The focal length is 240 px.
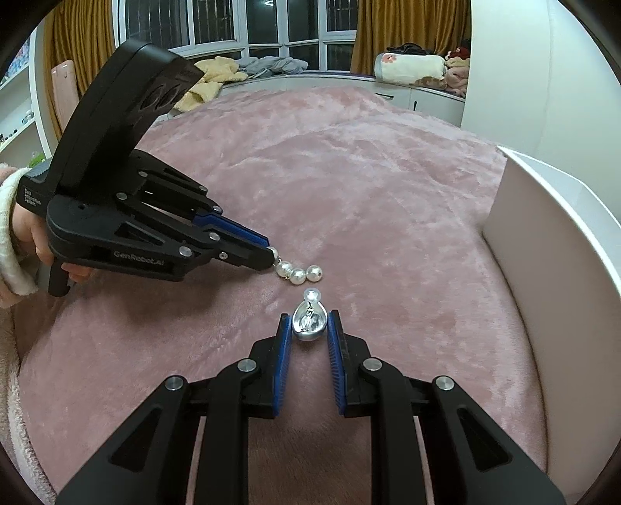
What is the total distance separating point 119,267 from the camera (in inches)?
3.34

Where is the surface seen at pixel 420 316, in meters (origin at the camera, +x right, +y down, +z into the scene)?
(0.073, 0.039, 0.144)

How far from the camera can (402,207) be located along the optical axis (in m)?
0.221

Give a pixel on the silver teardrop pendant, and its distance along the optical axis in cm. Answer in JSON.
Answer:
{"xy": [308, 321], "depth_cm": 11.7}

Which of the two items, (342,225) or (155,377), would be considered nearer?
(155,377)

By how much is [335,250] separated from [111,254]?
15.2 cm

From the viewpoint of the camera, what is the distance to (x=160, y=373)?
4.64 inches

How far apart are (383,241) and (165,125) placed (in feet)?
2.852

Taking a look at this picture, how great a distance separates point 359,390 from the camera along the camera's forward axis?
0.230 feet

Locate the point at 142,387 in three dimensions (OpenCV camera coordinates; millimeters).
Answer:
(-108, 83, 108)

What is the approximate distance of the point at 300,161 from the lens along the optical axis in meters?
0.262

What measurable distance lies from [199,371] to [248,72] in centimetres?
216.8

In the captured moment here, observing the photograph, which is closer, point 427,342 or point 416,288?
point 427,342

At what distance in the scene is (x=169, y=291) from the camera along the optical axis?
0.151 meters

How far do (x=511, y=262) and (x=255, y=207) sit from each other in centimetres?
23.8

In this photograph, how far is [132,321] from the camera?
0.433ft

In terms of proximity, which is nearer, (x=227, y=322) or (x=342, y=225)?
(x=227, y=322)

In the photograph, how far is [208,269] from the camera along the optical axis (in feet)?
0.545
